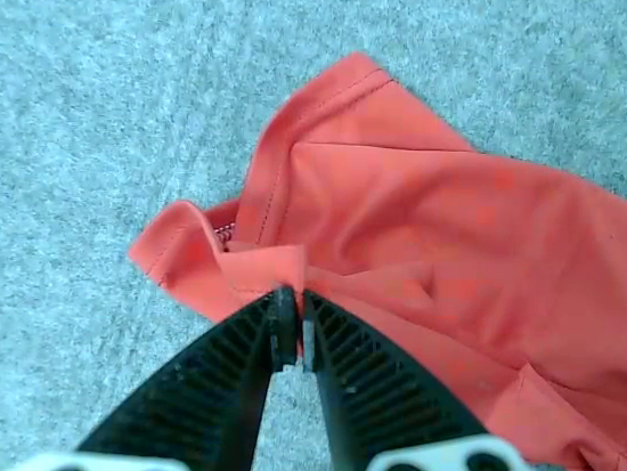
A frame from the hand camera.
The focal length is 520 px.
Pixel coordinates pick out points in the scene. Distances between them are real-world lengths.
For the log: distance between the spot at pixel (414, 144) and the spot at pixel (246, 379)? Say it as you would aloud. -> One hundred thirty-five millimetres
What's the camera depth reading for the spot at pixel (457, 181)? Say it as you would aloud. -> Two hundred millimetres
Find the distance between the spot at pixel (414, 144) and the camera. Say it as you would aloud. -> Two hundred seven millimetres
